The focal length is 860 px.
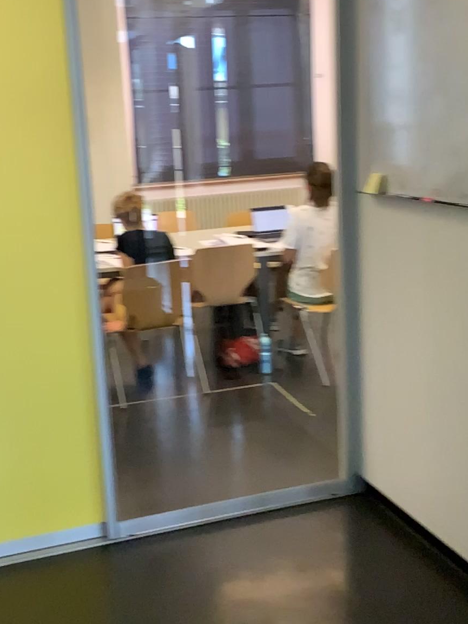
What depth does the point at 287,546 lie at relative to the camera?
3276 millimetres

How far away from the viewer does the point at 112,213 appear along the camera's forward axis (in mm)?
4689

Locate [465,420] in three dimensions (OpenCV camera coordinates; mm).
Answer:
(758, 355, 2860)

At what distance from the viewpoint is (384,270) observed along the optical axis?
328cm

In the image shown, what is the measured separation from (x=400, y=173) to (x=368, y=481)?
1335mm

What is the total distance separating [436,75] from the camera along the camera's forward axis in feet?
8.94

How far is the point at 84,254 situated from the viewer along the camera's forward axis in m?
3.19

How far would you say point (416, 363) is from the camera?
3120 mm

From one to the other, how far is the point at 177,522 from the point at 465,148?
1.80 m

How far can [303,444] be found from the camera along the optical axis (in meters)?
4.23

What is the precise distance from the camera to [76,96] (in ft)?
9.89

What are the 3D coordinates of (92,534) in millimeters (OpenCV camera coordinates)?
(-547, 856, 3349)

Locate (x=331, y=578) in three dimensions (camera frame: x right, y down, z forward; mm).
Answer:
(338, 926, 3046)

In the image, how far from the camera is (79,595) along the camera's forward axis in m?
3.01
